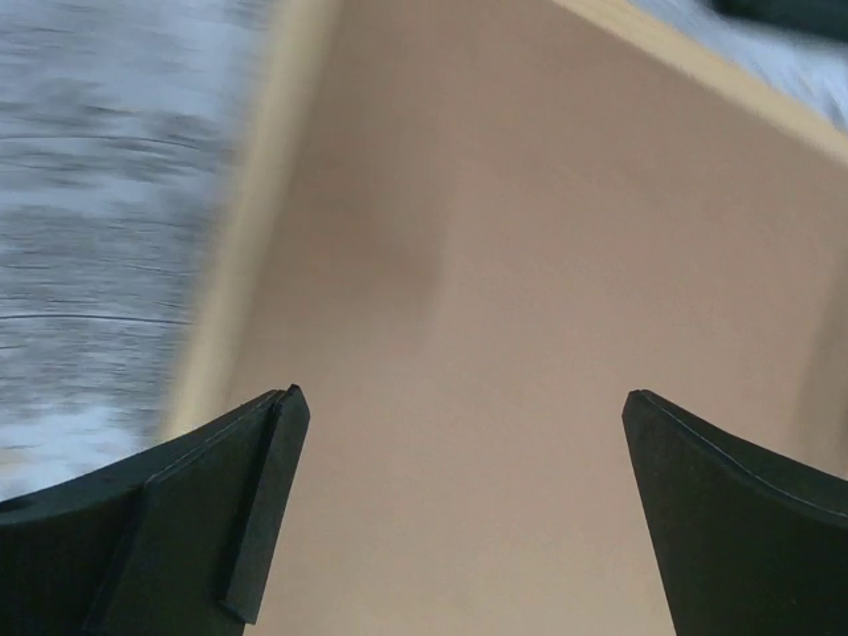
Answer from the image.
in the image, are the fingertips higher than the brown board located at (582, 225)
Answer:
no
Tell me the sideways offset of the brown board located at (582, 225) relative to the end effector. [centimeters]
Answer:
right: 5.6 cm
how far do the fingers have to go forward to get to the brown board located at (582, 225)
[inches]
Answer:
5.2 in
